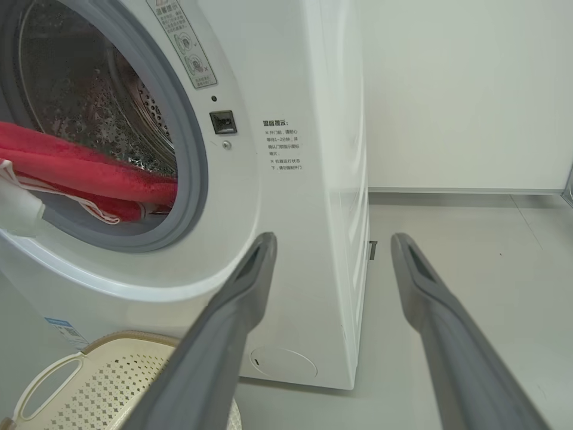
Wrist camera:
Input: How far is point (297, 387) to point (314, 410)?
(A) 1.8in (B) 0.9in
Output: (A)
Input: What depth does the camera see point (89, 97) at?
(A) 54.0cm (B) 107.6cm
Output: (A)
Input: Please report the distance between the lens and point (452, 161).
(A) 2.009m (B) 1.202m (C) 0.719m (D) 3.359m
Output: (C)
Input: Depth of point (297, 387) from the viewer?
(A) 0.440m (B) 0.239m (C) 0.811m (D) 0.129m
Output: (A)
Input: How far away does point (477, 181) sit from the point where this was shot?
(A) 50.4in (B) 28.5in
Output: (B)
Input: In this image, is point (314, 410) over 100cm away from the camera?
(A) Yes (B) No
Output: (B)
